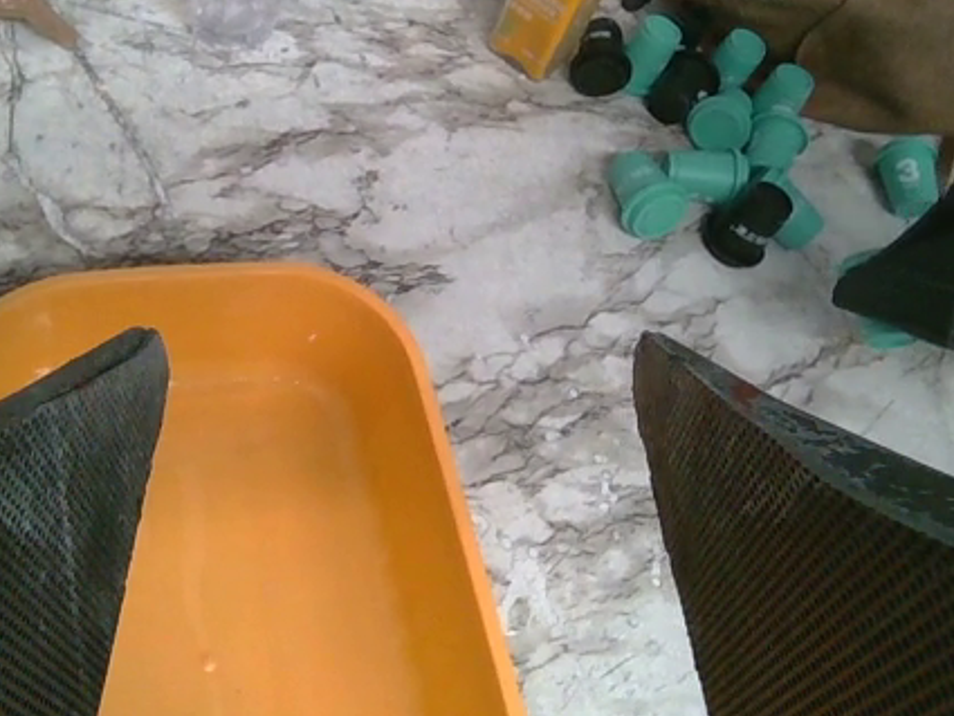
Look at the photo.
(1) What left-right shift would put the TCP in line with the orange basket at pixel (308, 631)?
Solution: Probably 28 mm to the left.
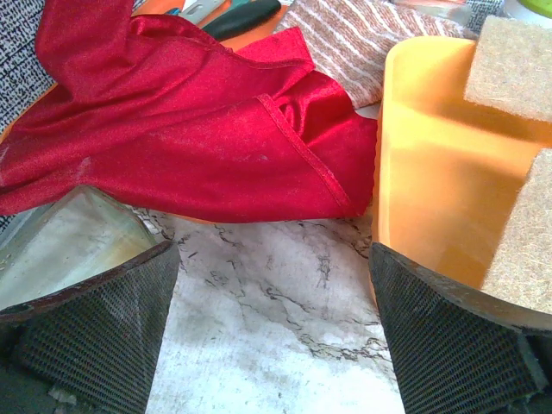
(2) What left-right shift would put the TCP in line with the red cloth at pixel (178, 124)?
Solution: Probably 61 mm to the left.
